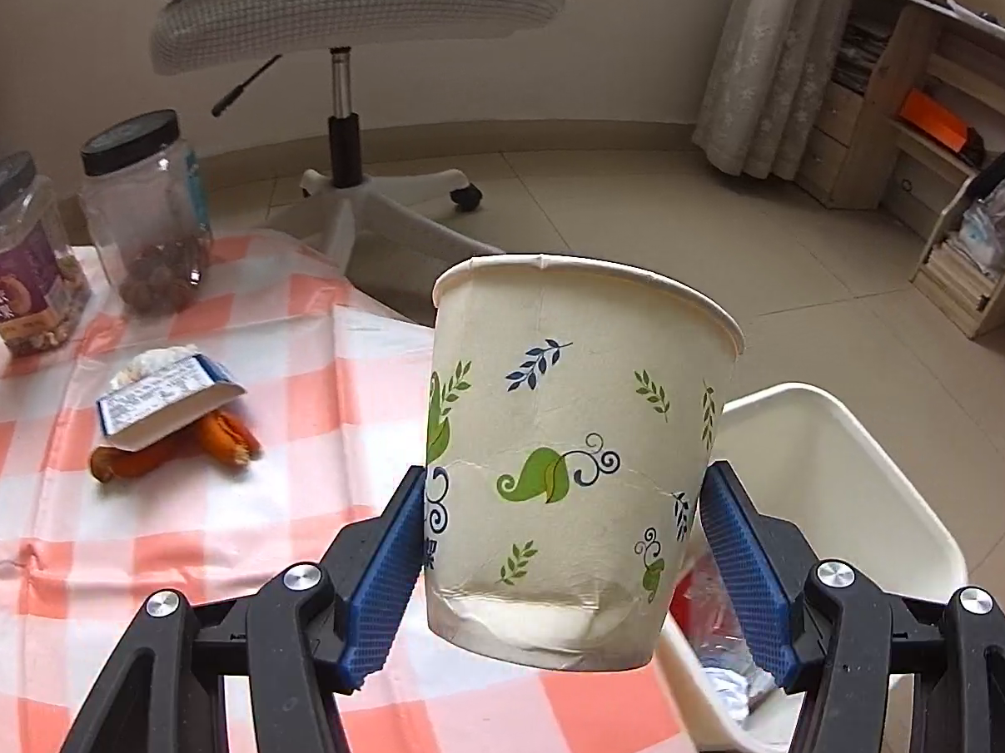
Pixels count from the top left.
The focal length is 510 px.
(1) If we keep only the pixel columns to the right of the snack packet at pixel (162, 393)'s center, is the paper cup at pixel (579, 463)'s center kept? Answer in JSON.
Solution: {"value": "yes"}
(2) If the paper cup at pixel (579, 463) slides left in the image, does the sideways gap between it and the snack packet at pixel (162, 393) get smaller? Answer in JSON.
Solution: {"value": "yes"}
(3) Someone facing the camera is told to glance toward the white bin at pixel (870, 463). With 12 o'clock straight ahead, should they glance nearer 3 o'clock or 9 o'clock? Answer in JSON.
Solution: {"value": "9 o'clock"}
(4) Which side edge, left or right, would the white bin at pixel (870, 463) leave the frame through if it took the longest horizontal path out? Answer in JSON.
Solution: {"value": "left"}
